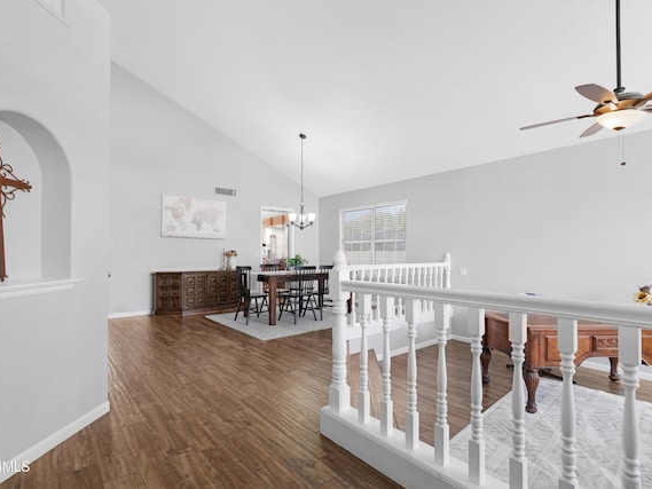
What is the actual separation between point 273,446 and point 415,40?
12.3 feet

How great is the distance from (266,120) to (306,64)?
1.85m

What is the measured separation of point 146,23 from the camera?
431 cm

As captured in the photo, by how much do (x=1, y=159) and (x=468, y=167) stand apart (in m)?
5.30

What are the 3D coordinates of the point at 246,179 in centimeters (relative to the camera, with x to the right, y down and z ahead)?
(-182, -149, 716)

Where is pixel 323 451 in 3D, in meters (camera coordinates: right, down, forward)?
(-0.02, 1.20, 1.83)

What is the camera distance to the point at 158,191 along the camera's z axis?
594 centimetres

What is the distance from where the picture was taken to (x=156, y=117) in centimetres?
596

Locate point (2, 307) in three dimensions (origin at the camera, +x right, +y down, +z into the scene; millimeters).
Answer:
(-1706, 332, 1600)

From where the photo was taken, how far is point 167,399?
8.08ft

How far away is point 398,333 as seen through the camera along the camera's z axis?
4339 mm

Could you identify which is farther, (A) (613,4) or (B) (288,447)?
(A) (613,4)

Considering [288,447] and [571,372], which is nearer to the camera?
[571,372]

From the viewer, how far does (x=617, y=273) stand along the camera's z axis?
373cm

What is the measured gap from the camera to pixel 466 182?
5049mm

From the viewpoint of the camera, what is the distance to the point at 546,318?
2921 millimetres

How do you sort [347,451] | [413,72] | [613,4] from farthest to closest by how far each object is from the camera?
1. [413,72]
2. [613,4]
3. [347,451]

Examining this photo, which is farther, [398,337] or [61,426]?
[398,337]

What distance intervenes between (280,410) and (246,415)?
24cm

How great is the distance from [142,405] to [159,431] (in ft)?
1.48

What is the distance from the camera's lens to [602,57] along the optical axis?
2878mm

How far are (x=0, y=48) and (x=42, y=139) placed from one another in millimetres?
498

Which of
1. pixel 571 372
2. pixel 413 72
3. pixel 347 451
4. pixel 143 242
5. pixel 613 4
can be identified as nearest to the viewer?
pixel 571 372
